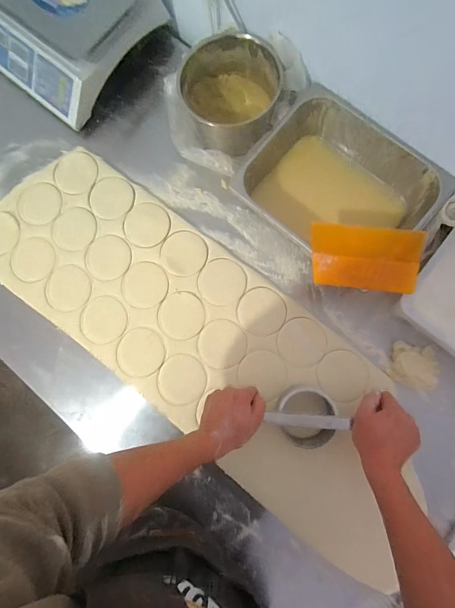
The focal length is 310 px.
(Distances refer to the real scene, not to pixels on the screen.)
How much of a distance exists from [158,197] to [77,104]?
0.254m

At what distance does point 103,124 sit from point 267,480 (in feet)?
2.852

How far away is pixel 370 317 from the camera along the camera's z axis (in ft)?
2.075

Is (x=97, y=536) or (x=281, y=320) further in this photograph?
(x=281, y=320)

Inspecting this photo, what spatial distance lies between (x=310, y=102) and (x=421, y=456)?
698 mm

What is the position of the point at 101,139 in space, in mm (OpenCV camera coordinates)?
(-310, -404, 776)

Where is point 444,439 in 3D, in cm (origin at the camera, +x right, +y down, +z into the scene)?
(40.8, 25.4, 59.1)

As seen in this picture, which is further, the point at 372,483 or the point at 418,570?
the point at 372,483

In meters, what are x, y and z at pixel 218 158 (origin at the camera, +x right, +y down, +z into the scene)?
(-0.018, -0.303, 0.658)

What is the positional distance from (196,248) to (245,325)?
0.638ft

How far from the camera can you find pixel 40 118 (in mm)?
870

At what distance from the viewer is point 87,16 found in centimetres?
64.6

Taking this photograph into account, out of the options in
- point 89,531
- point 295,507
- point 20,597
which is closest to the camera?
point 20,597

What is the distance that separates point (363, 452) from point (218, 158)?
23.94 inches

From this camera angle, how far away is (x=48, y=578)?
25.3cm

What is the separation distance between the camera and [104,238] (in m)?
0.683

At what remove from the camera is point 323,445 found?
1.864 ft

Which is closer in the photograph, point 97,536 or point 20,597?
point 20,597

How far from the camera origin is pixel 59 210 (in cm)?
69.4

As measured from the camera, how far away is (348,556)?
22.00 inches

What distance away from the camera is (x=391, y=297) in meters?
0.625

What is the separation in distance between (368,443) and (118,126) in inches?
34.18

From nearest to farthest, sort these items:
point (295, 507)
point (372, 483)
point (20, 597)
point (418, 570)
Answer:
point (20, 597) → point (418, 570) → point (372, 483) → point (295, 507)
